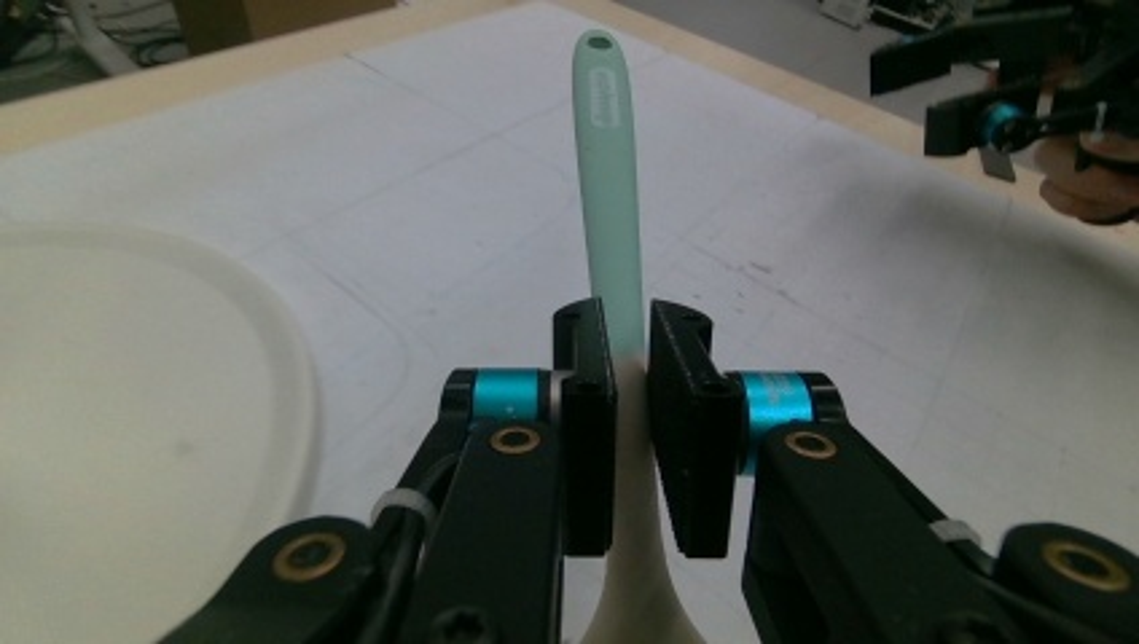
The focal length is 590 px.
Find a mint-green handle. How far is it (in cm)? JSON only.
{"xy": [603, 97], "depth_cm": 13.2}
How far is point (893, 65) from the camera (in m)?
0.305
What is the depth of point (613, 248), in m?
0.103
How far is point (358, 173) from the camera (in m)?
0.288
